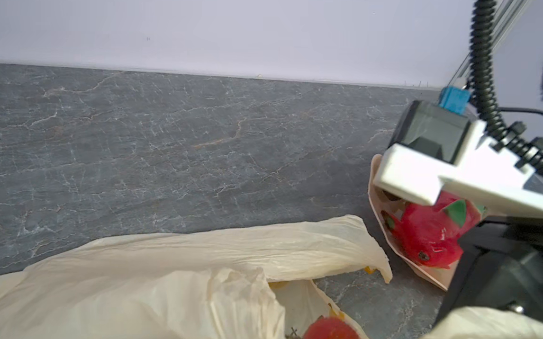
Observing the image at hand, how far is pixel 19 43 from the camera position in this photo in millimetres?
538

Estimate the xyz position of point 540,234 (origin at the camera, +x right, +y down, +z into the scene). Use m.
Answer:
(0.127, 0.029, 0.150)

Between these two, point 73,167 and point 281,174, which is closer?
point 73,167

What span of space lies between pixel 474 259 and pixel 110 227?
1.186 ft

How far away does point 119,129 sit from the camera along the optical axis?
0.486 metres

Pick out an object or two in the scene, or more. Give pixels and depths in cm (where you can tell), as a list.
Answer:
- desk [103, 146]: 45.5 cm
- dragon fruit [430, 230]
- plastic bag [83, 333]

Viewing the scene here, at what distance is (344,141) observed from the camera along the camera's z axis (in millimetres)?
599

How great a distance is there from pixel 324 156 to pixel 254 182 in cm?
14.7

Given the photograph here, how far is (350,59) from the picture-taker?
75.1 centimetres

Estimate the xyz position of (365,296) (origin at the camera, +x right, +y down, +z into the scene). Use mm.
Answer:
(117, 148, 390)

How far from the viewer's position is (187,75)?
0.625 meters

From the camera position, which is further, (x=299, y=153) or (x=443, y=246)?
(x=299, y=153)

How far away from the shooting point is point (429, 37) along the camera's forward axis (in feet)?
2.552

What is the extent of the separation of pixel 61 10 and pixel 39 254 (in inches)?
15.27

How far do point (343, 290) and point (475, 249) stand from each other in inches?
9.06

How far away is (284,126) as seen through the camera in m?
0.587

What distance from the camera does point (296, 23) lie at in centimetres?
66.2

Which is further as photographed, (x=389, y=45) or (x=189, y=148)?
(x=389, y=45)
